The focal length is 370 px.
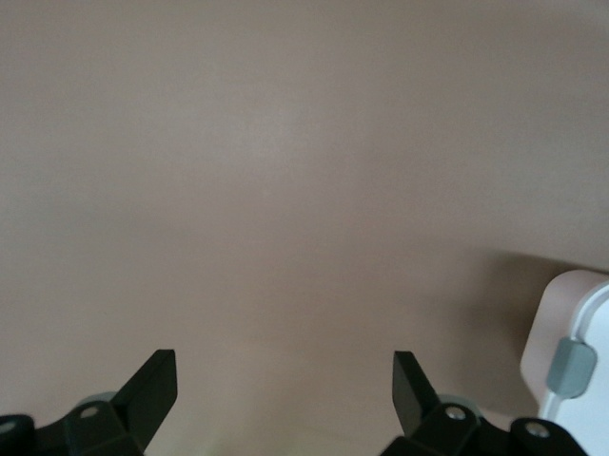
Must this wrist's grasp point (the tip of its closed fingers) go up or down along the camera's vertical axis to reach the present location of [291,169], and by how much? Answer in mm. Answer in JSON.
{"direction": "up", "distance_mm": 162}

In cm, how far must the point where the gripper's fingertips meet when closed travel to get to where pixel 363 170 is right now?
44.4

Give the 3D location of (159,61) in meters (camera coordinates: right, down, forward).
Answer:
(-0.242, -0.279, 0.598)

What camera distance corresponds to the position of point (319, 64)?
55.8 centimetres

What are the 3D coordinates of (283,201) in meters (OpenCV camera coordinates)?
(-0.039, -0.049, 0.595)

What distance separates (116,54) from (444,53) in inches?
20.60

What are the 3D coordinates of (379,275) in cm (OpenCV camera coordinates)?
(11.4, 7.0, 58.6)

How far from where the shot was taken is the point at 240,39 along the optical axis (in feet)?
1.88

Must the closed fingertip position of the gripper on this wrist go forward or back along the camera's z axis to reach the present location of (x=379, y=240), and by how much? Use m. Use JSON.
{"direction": "forward", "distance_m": 0.414}

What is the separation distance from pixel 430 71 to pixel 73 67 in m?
0.59

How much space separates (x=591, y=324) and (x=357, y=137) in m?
0.38

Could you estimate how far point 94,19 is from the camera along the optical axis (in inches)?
23.86

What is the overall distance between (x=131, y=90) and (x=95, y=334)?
44.9 centimetres

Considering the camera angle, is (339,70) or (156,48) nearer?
(339,70)

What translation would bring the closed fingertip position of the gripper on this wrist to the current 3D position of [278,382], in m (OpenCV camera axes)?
(-0.040, 0.199, 0.475)

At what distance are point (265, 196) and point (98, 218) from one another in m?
0.31

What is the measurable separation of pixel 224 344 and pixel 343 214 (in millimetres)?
310

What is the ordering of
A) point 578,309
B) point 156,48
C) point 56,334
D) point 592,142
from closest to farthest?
point 578,309, point 592,142, point 156,48, point 56,334

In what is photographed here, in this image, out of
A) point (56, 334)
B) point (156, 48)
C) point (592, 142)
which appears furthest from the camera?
point (56, 334)

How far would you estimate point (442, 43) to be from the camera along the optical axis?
20.71 inches

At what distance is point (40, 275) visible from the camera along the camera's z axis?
2.265 feet

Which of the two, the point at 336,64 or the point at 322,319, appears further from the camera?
the point at 322,319

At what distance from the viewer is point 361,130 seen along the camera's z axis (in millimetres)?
561

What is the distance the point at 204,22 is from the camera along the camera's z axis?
22.73 inches

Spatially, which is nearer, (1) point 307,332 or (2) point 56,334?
(1) point 307,332

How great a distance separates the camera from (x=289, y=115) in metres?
0.57

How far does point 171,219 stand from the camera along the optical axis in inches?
24.84
